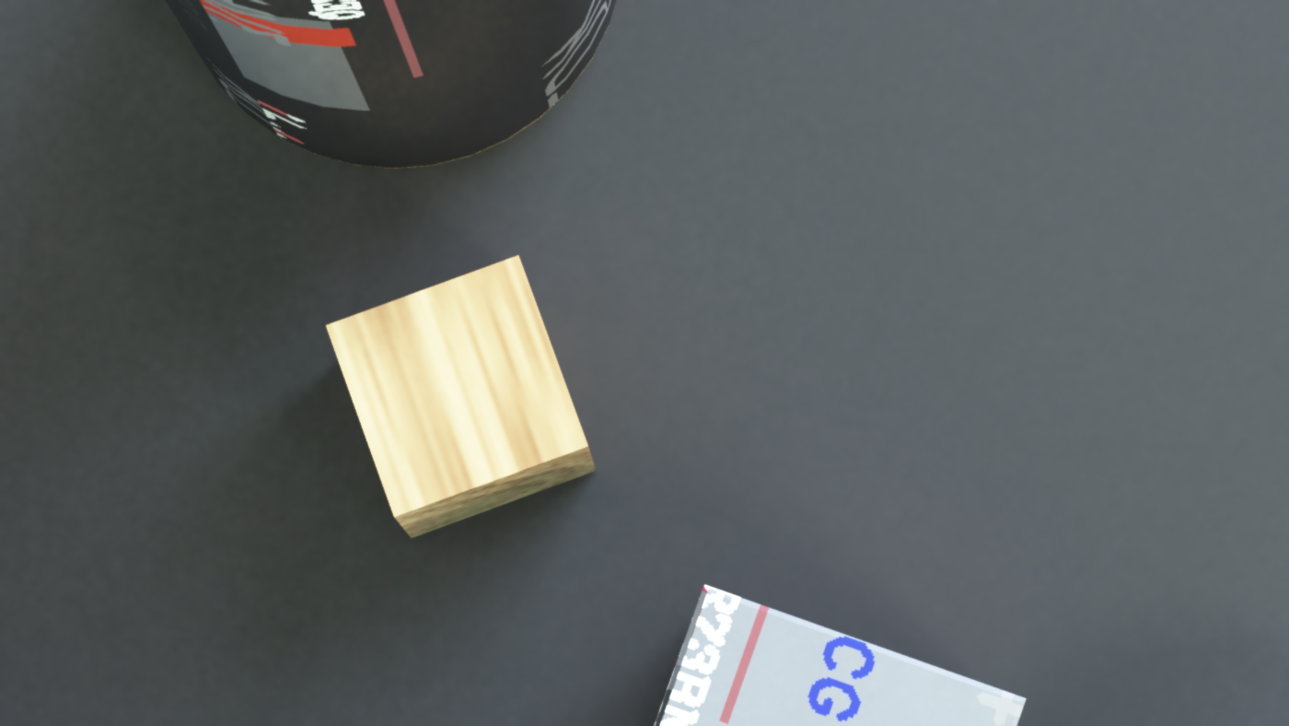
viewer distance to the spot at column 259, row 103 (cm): 59.6
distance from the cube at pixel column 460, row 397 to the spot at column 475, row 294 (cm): 1.5
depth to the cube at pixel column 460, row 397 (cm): 58.9
